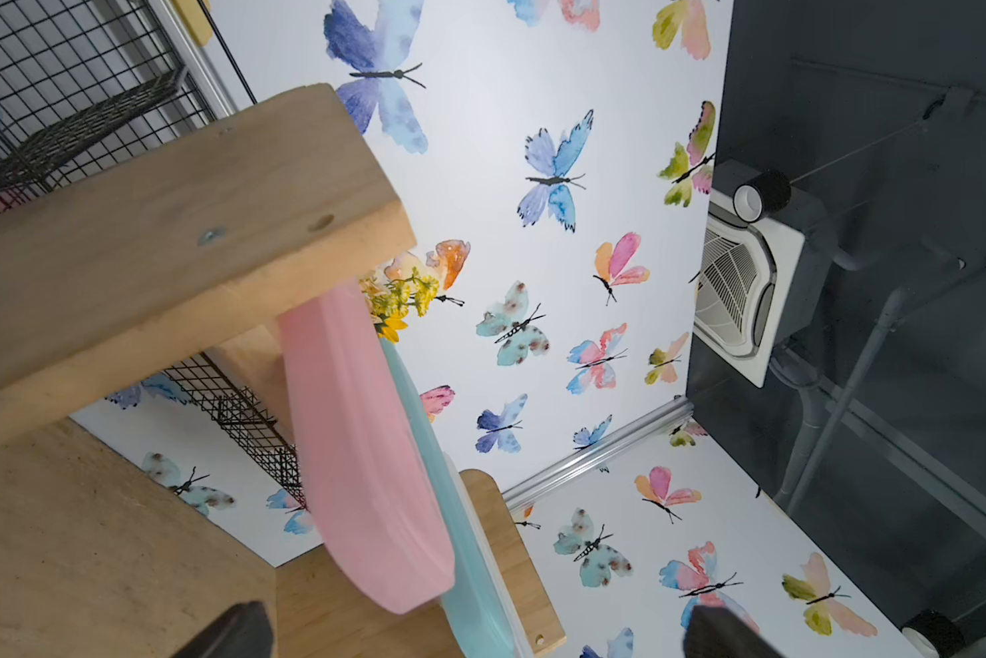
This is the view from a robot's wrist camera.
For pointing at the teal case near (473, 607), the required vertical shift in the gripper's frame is down.
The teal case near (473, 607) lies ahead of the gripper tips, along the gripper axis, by 80 mm.
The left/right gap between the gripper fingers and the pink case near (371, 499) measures 27 mm left.
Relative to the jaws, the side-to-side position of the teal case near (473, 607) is 2 mm left.
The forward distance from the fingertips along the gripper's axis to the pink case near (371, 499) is 26 mm.
